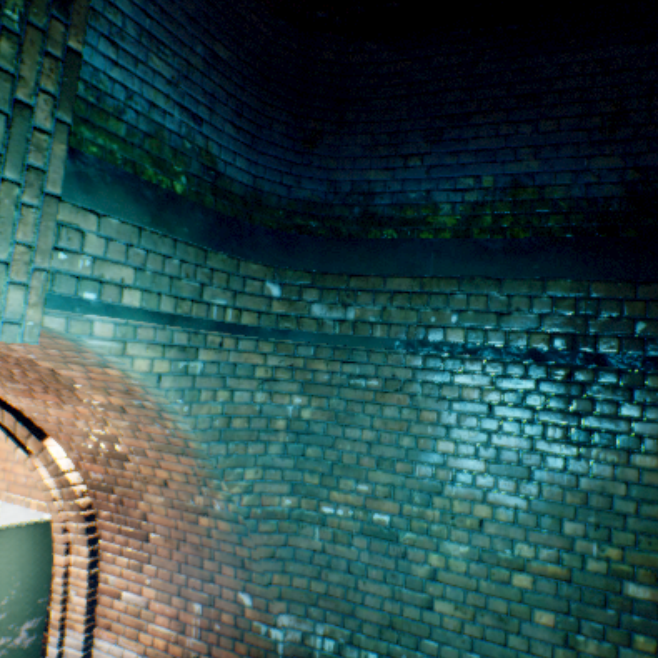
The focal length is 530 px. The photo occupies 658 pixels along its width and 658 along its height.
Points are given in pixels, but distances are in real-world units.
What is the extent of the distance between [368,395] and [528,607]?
66.8 inches

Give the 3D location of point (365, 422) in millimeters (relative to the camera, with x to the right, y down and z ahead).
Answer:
(284, 669, 3845)

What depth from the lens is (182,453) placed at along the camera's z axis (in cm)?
394

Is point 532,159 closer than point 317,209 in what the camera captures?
Yes

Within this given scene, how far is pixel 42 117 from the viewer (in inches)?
101

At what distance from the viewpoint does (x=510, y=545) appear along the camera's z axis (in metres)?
3.26

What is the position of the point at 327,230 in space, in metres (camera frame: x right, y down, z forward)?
(0.01, -0.76, 4.11)

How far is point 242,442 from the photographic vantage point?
394cm

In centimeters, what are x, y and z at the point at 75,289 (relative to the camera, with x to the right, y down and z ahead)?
(-126, -21, 290)

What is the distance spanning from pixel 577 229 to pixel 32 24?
9.99ft

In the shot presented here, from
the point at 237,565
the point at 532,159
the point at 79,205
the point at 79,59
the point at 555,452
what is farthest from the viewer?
the point at 237,565

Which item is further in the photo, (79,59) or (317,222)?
(317,222)

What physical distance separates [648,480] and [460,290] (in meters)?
1.65

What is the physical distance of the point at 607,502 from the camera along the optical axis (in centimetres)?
301

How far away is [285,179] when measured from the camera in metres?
4.09

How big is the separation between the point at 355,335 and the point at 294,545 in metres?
1.60

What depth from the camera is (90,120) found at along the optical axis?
291 centimetres

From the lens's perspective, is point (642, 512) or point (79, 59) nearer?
point (79, 59)

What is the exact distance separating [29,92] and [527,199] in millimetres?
2780

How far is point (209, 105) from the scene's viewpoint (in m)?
3.60

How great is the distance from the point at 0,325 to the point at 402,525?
260cm

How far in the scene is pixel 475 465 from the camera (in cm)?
342

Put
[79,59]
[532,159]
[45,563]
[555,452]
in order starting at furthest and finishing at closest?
[45,563] → [532,159] → [555,452] → [79,59]
